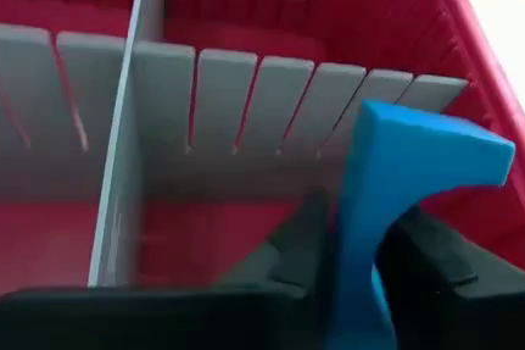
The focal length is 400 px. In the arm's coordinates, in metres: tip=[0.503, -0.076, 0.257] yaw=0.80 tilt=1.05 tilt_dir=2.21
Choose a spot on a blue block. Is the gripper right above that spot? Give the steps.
Blue block: at (402, 182)
Going straight down, the gripper lands at: (359, 208)
Error right in the image ≈ -0.002 m
Error up in the image ≈ -0.008 m, ignoring height (the point only appears above the landing spot because of the viewpoint)
Image right, in the arm's axes = (cos(yaw), sin(yaw)) = (cos(0.80), sin(0.80)) = (0.697, 0.717)
Image up, in the arm's axes = (-sin(yaw), cos(yaw)) = (-0.717, 0.697)
Move = error right × image right + error up × image up = -0.002 × (0.697, 0.717) + (-0.008) × (-0.717, 0.697) = (0.004, -0.007) m
New position = tip + move = (0.503, -0.076) + (0.004, -0.007) = (0.507, -0.083) m
Distance to move = √(0.004² + (-0.007)²) = 0.008 m
Lined up (within 0.02 m)? 0.008 < 0.02, so yes
